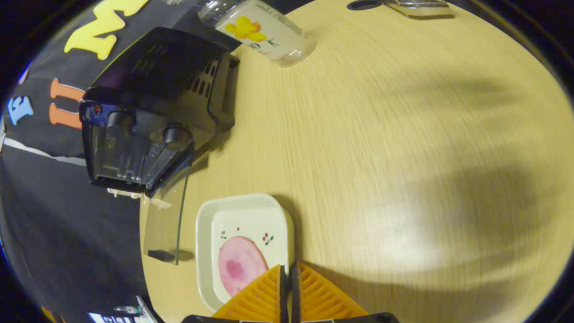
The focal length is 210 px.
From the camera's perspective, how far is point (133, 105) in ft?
0.501

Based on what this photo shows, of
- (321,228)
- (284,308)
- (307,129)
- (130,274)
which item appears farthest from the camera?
(130,274)

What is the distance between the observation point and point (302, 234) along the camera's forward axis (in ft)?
0.463

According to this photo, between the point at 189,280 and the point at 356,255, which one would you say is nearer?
the point at 356,255

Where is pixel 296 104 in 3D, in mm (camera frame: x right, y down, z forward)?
(9, -64, 190)

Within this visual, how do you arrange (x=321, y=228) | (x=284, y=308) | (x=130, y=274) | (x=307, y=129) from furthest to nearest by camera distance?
(x=130, y=274) > (x=307, y=129) > (x=321, y=228) > (x=284, y=308)

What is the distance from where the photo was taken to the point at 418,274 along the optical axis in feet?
0.258

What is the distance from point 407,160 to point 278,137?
0.119 meters

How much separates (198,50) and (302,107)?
239 millimetres

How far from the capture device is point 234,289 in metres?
0.149

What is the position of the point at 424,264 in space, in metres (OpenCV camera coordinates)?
(0.081, 0.063, 0.079)

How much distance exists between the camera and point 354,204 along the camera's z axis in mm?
123

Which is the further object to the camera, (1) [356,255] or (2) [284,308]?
(1) [356,255]

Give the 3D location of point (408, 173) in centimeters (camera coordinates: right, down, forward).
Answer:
(7.4, 0.6, 10.6)

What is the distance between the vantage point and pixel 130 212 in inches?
27.95

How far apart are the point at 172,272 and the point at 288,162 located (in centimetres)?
35.3

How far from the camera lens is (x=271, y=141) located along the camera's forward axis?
0.645 ft

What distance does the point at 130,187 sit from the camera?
0.364m

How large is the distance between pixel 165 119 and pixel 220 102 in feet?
0.280

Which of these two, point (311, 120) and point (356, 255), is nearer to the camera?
point (356, 255)

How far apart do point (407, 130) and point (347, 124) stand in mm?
47

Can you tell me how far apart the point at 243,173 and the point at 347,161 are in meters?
0.118

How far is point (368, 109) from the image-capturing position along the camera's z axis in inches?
5.42
